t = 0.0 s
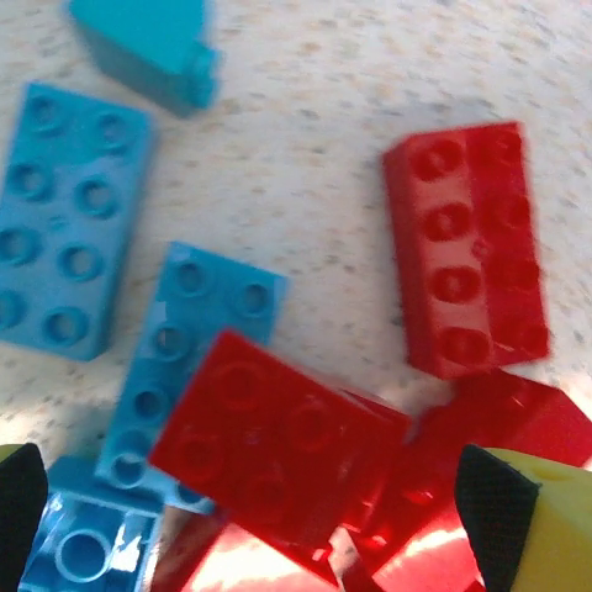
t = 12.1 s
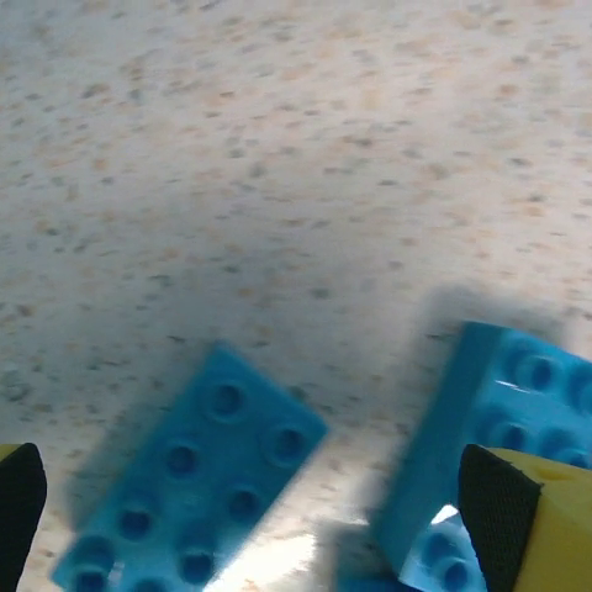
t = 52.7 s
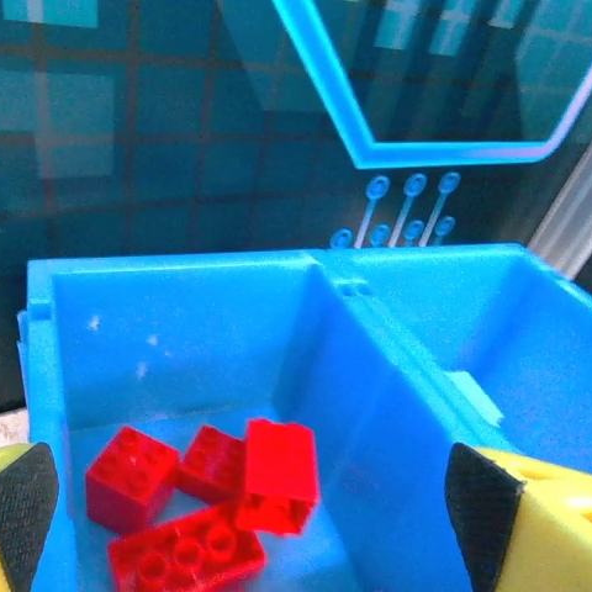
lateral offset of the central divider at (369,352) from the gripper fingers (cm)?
5.4 right
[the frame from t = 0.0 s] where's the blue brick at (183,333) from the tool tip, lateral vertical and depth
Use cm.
1.7 left; 1.2 up; 3.1 forward
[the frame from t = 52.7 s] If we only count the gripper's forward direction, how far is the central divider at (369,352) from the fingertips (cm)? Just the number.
11.9
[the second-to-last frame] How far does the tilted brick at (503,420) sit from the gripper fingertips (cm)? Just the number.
6.0
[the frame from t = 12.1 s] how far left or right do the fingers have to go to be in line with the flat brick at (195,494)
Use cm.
1.3 left
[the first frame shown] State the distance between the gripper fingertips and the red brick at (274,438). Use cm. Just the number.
0.9
